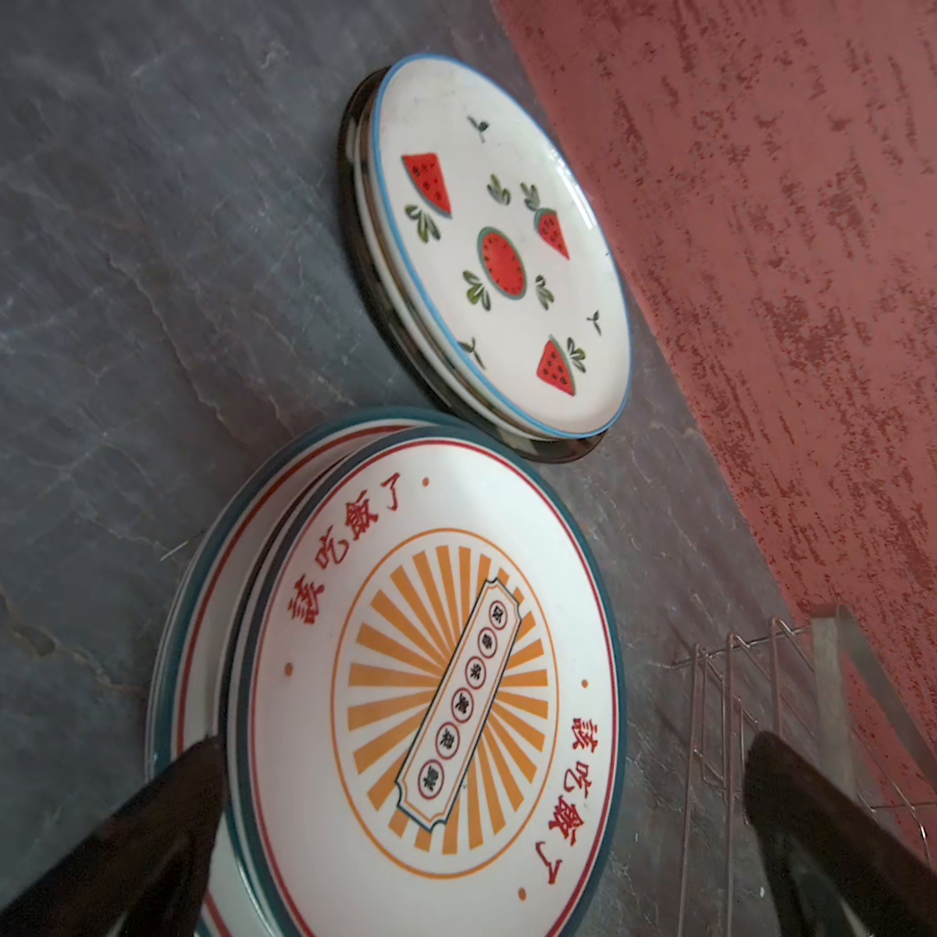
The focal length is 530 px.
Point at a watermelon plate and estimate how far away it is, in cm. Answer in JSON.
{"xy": [500, 243], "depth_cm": 29.8}
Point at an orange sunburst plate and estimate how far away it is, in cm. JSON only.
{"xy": [430, 689], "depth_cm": 19.2}
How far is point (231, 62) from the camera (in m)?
0.235
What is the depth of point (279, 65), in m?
0.256
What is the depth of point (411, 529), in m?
0.203
